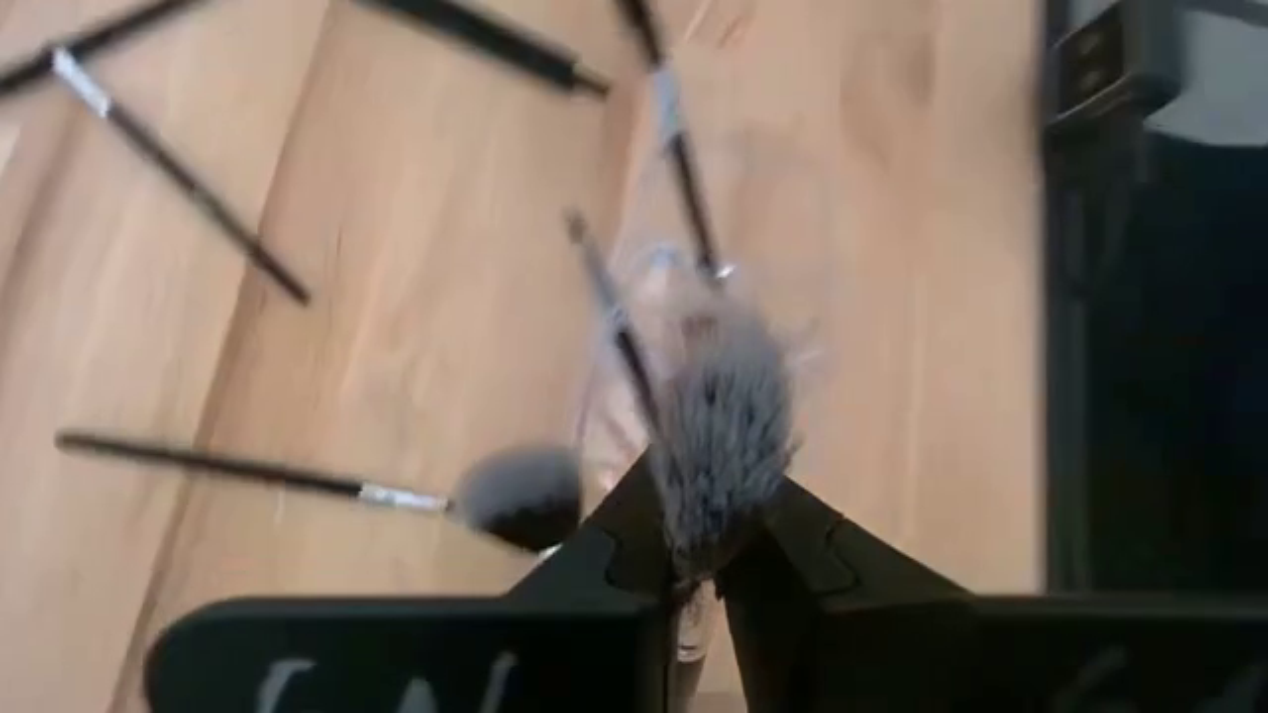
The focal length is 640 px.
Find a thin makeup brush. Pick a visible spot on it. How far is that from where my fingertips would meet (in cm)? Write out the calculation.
Where the fingertips would meet: pixel (698, 474), depth: about 11.0 cm
Thin makeup brush: pixel (104, 105), depth: about 24.7 cm
Ahead = object depth - fingertip depth = 24.7 - 11.0 = 13.7 cm
Right of the fingertips: about -21.8 cm
Down from the fingertips: about -11.9 cm
Total distance = sqrt(ahead^2 + right^2 + down^2) = sqrt(13.7^2 + (-21.8)^2 + (-11.9)^2) = 28.4 cm
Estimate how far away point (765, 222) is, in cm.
28.0
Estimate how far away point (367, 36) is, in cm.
27.0
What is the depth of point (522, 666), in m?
0.04
